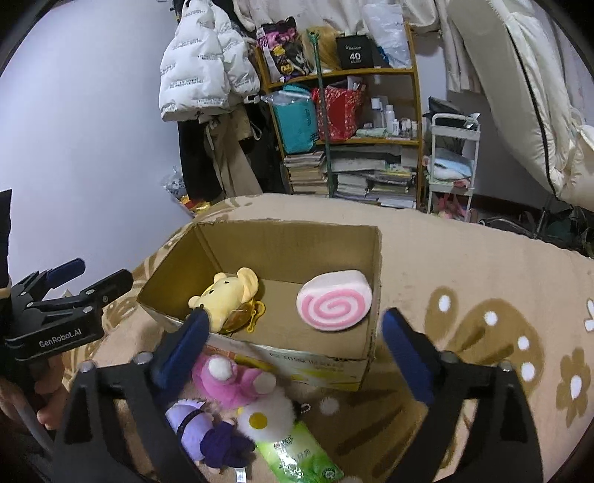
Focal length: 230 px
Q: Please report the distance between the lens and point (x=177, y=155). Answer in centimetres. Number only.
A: 112.9
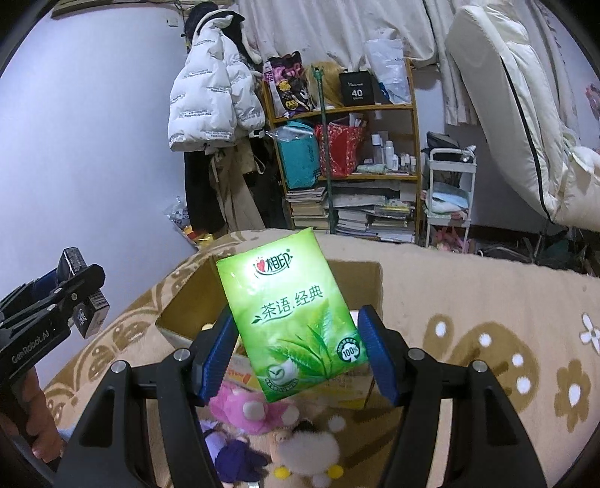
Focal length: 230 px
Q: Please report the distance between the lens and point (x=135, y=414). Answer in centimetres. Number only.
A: 4.7
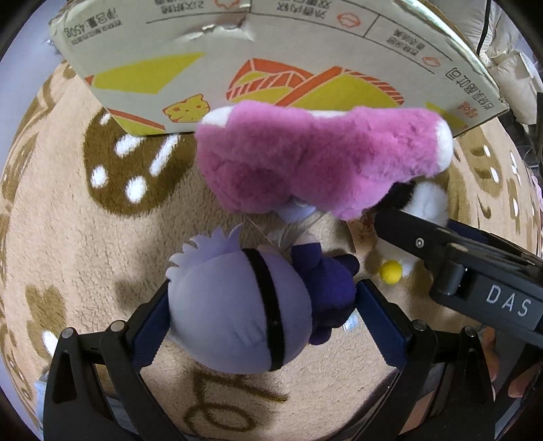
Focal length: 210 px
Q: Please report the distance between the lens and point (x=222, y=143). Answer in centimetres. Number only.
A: 7.2
